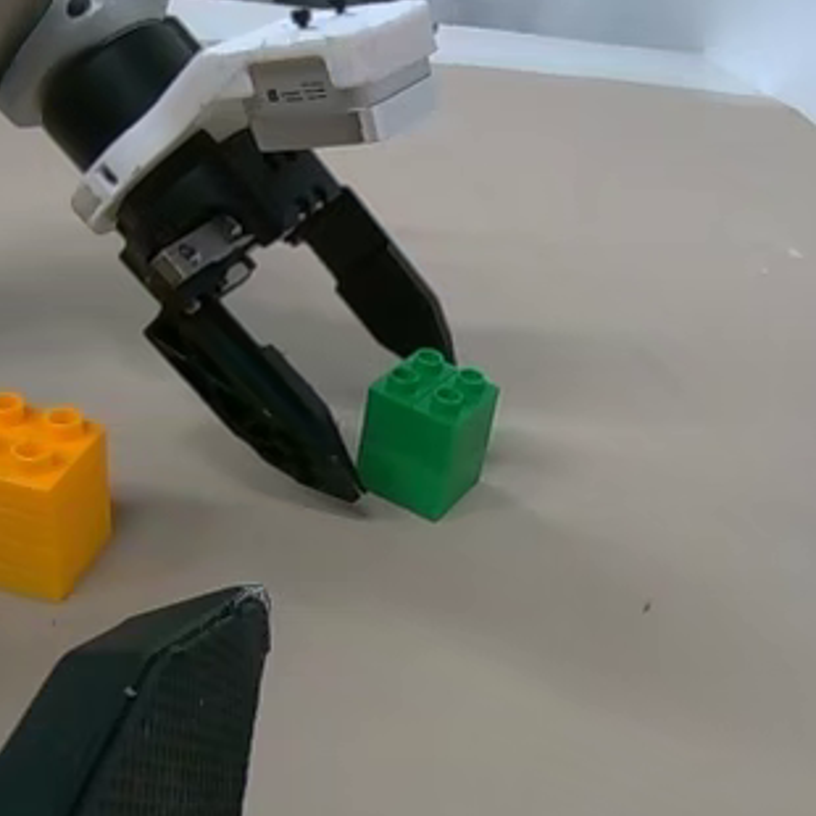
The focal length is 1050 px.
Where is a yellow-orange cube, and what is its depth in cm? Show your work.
Pixel: (19, 480)
Opposite edges: (19, 396), (19, 593)
Span in the image = 593 - 396 = 197 px
True span: about 4.7 cm
Distance = focal length * true span / span in the image = 1050 * 4.7 / 197 = 25.1 cm
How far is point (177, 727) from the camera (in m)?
0.077
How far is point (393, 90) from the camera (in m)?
0.265
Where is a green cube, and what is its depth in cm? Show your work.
Pixel: (427, 417)
Opposite edges: (406, 507), (443, 357)
Span in the image = sqrt((443 - 406)^2 + (507 - 357)^2) = 154 px
True span: about 4.6 cm
Distance = focal length * true span / span in the image = 1050 * 4.6 / 154 = 31.4 cm
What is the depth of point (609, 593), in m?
0.302
